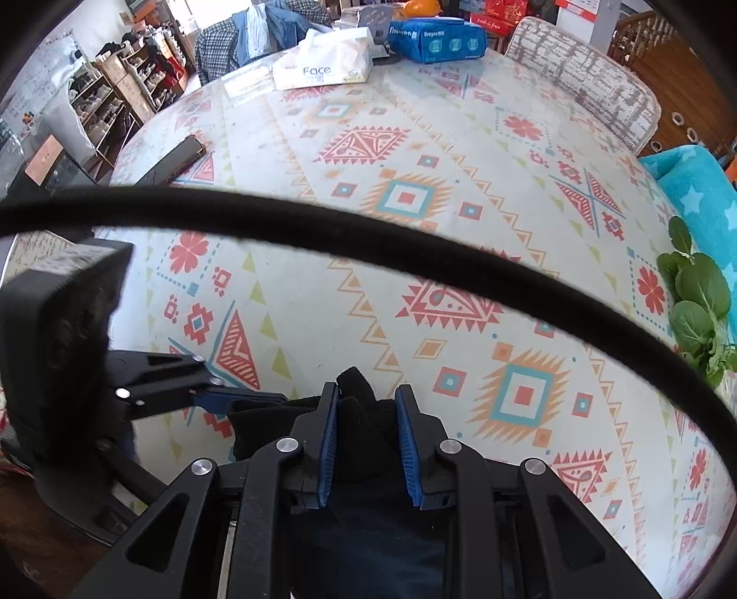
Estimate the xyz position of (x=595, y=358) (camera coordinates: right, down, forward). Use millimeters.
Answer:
(191, 34, 174)

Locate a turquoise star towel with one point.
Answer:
[695,184]

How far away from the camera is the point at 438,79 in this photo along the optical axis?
0.311 m

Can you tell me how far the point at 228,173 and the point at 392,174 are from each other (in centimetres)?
19.1

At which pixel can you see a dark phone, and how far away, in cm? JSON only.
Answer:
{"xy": [170, 161], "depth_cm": 29.7}

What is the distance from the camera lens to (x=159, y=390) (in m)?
0.127

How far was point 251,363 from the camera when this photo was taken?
0.665 feet

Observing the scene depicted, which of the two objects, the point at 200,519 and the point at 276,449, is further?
the point at 276,449

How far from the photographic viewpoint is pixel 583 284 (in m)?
0.194

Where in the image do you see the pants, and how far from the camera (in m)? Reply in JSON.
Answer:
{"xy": [359, 414], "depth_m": 0.123}

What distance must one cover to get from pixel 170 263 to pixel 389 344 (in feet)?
0.784

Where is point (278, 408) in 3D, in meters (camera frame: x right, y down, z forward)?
(-0.042, 0.045, 0.131)

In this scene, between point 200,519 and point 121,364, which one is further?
point 121,364

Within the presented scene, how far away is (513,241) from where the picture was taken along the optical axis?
213mm

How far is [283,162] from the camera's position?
0.882ft

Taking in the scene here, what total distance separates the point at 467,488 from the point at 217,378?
15.6 centimetres

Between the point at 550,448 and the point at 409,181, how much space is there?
255mm

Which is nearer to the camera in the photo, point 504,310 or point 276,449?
point 276,449

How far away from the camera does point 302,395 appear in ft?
0.630

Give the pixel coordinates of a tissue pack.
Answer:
[322,69]

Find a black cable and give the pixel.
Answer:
[368, 235]

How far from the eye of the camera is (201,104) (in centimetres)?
37.5
